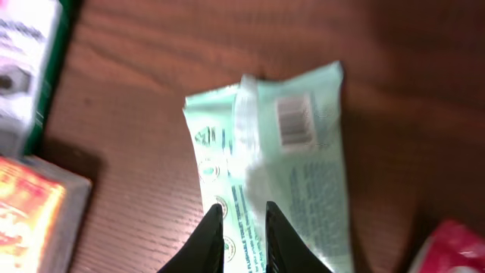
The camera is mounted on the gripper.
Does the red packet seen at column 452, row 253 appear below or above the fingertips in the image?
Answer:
below
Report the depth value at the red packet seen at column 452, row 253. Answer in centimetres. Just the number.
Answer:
10.3
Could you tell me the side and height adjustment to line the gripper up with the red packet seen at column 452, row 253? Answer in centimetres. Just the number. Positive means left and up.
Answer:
(-8.9, -1.7)
